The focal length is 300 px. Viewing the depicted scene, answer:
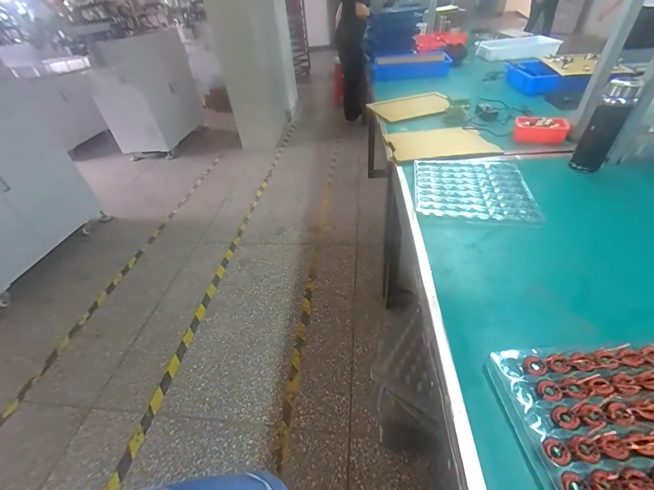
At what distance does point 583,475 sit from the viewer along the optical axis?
0.335m

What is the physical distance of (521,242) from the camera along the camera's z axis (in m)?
0.637

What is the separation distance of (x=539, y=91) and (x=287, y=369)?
5.353 ft

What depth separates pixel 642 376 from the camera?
0.399 metres

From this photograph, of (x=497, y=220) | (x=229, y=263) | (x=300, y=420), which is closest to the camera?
(x=497, y=220)

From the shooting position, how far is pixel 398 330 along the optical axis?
93.9 centimetres

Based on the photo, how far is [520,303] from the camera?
51.9 centimetres

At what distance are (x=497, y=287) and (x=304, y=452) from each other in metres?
0.847

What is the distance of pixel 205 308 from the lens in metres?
1.443

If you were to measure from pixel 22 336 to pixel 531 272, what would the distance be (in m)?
1.909

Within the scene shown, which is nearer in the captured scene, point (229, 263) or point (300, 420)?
point (300, 420)

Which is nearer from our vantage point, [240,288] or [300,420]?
[300,420]

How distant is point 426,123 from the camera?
124.5 cm

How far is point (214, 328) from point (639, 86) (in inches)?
63.08

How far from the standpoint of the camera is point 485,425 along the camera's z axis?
40.0 cm

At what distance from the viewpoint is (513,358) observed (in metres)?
0.440

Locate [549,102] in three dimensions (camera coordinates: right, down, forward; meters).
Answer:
(0.928, -0.598, 1.248)

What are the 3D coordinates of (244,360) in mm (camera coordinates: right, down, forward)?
(-343, 485, 1248)

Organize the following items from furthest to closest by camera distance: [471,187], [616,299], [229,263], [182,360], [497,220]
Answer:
[229,263]
[182,360]
[471,187]
[497,220]
[616,299]

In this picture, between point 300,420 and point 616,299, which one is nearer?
point 616,299

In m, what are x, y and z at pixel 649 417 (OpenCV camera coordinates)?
(0.392, 0.210, 0.363)

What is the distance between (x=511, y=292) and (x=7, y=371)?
1.816 meters

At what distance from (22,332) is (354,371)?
1.478m
